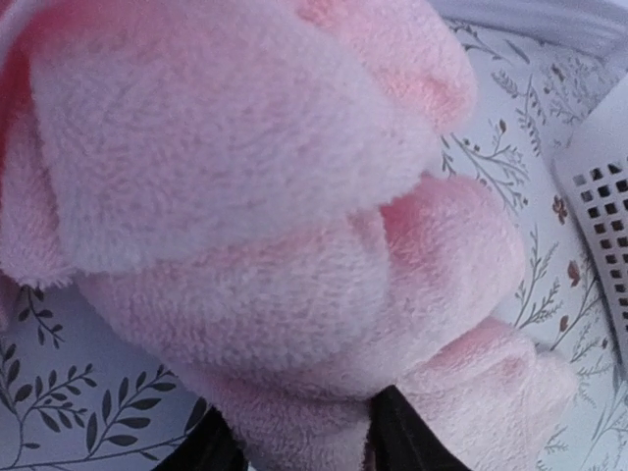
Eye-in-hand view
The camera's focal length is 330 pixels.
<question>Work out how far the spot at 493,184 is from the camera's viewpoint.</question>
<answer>150 mm</answer>
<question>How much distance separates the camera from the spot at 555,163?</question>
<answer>171 mm</answer>
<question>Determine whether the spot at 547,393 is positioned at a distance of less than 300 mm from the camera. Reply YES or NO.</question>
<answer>YES</answer>
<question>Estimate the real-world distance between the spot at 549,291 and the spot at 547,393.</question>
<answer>55 mm</answer>
